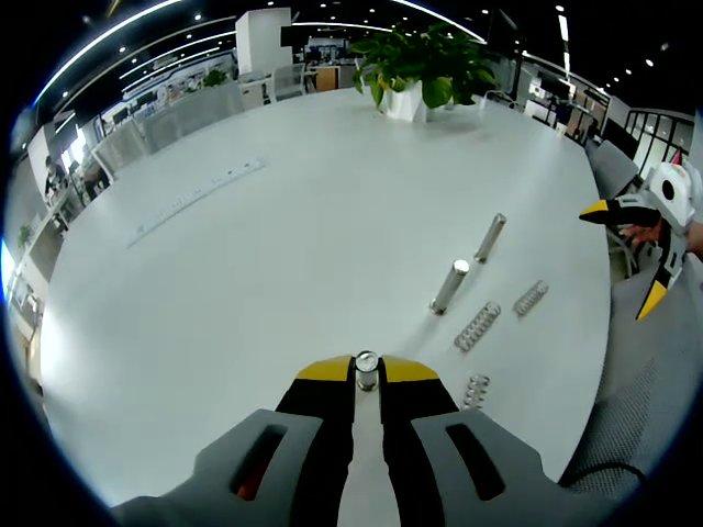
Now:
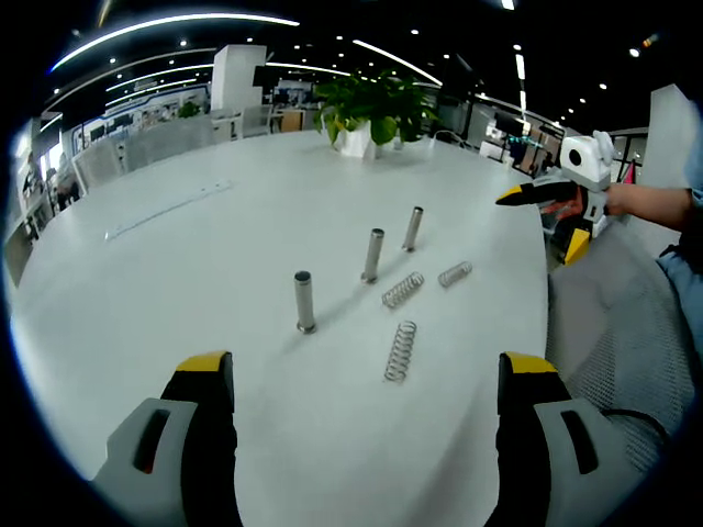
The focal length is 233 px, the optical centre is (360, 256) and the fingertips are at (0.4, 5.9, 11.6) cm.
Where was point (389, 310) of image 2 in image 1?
[461, 354]
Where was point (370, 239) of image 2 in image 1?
[449, 274]
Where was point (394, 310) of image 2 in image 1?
[466, 353]
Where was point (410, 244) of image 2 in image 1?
[483, 254]
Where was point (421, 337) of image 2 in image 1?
[493, 387]
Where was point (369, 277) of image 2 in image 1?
[440, 307]
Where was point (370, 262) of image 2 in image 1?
[445, 294]
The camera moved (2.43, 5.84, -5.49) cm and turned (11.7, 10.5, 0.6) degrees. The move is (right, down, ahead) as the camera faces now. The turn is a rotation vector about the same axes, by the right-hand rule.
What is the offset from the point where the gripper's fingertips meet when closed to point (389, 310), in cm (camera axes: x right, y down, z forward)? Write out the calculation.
Match in image 1: (461, 354)
Lens distortion: too large to triangulate
Estimated depth ≈ 21.0 cm
Right of the camera = (x - centre x) × depth / focal length = (389 - 360) × 21.0 / 233 = 2.6 cm
Down from the camera = (y - centre y) × depth / focal length = (310 - 256) × 21.0 / 233 = 4.9 cm
Offset = (right, down, depth) - fingertips = (2.6, 4.9, 21.0) - (0.4, 5.9, 11.6) = (2.2, -1.0, 9.4) cm
Between the fingers? no
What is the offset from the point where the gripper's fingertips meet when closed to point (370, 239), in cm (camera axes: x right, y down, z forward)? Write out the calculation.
Match in image 1: (449, 274)
Lens distortion: small
Without the rotation = (449, 274) rotated by (-11.7, -10.5, -0.6) degrees = (405, 320)
Disparity in y = 320 - 239 = 81 px
Pixels from centre = 320 - 256 = 64 px
Depth = (focal length × move down - pixels from centre × move ahead) / disparity = (233 × 5.84 - 64 × (-5.49)) / 81 = (1360.72 - (-351.36)) / 81 = 1712.08 / 81 = 21.1 cm
Right of the camera = (x - centre x) × depth / focal length = (370 - 360) × 21.1 / 233 = 0.9 cm
Down from the camera = (y - centre y) × depth / focal length = (239 - 256) × 21.1 / 233 = -1.5 cm
Offset = (right, down, depth) - fingertips = (0.9, -1.5, 21.1) - (0.4, 5.9, 11.6) = (0.5, -7.4, 9.5) cm
Between the fingers? no
